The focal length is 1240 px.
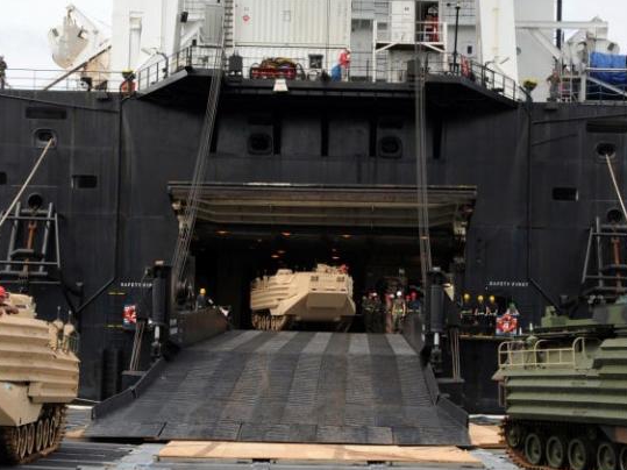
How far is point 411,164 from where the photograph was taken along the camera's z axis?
101 ft

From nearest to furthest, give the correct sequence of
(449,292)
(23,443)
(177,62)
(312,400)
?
(23,443) < (312,400) < (449,292) < (177,62)

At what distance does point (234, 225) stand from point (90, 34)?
9.38 metres

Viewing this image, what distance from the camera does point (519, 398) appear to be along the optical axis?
1728cm

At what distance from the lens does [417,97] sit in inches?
1156

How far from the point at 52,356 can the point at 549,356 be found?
6.69 metres

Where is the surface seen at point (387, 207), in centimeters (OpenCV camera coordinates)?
(181, -66, 3010)

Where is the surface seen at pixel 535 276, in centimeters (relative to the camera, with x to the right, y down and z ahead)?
(538, 100, 2988)

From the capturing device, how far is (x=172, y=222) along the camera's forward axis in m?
30.3

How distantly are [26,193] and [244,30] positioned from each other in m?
7.65

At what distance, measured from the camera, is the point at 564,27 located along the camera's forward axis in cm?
3480

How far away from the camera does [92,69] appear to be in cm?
3659

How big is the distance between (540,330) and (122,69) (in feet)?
62.5

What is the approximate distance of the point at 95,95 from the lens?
31.0m

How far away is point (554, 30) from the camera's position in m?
35.8

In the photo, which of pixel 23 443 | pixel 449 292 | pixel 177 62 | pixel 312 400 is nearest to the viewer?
pixel 23 443

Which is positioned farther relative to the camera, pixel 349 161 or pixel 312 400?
pixel 349 161

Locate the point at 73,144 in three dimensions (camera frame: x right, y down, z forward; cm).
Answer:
(-589, -222, 3086)

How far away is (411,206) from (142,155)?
6.74 m

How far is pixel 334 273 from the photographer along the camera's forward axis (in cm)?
3587

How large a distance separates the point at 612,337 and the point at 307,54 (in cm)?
1927

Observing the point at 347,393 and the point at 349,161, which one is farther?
the point at 349,161

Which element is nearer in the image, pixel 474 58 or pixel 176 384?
pixel 176 384
